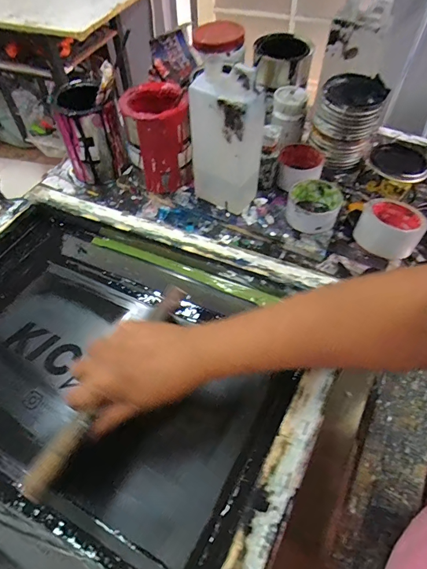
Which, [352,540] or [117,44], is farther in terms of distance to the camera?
[117,44]

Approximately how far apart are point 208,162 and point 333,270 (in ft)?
0.85

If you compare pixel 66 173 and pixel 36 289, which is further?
pixel 66 173

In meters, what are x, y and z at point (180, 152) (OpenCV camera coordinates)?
(-0.055, -0.218, 0.603)

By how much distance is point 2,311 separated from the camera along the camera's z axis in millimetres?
514

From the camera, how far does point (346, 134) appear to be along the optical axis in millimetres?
613

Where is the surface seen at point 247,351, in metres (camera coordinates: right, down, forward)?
(0.031, 0.062, 0.337)

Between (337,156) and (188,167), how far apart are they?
0.26 metres

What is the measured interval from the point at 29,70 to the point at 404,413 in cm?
185.1

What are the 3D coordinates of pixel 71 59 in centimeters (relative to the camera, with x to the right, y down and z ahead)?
(-57.7, -91.4, 149.0)

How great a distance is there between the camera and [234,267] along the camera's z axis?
484mm

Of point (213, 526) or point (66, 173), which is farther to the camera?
point (66, 173)

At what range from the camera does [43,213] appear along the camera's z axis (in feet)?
1.99

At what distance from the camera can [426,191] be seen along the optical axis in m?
0.67

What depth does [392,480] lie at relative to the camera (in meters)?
0.41

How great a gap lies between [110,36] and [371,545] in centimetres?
202.6

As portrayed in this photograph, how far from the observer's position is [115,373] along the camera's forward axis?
0.33 meters

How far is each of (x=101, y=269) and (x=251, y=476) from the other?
13.85 inches

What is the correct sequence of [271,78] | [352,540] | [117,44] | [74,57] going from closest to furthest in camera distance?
[352,540] → [271,78] → [74,57] → [117,44]

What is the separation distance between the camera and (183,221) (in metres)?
0.64

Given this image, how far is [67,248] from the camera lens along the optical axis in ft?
1.94

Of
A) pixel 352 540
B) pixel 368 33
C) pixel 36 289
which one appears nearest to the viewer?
pixel 352 540

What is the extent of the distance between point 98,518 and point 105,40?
193.1cm
